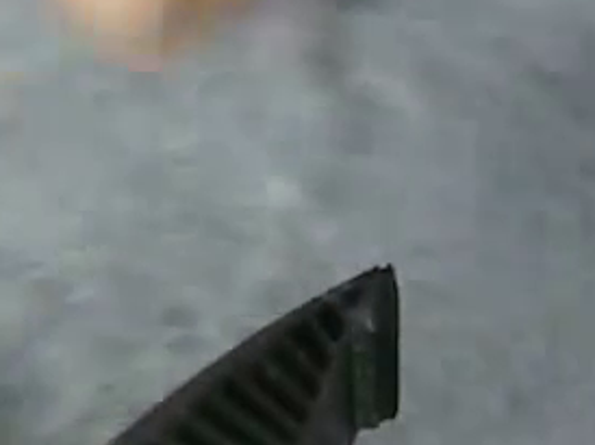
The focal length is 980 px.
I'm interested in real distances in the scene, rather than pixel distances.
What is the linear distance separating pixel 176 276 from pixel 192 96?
1.37 inches

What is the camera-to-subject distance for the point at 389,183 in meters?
0.19

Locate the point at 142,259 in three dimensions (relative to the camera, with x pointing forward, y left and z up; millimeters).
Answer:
(195, 29, -7)

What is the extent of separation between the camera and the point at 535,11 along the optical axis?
0.19 metres

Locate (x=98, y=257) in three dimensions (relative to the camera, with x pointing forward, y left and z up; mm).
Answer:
(194, 37, -6)

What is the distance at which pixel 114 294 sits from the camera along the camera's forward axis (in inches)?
7.71

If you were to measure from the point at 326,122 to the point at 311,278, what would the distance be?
1.22 inches

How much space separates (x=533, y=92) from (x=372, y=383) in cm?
8.8

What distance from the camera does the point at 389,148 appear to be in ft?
0.63

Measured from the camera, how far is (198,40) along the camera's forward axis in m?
0.19

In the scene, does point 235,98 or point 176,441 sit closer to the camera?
point 176,441

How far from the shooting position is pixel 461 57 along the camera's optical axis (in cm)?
18.7

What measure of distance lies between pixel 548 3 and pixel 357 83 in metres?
0.04

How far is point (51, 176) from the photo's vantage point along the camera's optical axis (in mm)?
191

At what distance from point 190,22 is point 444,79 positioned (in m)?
0.05

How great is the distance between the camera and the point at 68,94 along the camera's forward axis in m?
0.19

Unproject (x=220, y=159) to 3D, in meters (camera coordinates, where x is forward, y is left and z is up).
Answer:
(0.191, 0.015, 0.012)

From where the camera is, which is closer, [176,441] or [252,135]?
[176,441]

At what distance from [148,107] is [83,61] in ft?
0.05

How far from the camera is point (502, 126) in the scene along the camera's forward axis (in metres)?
0.19
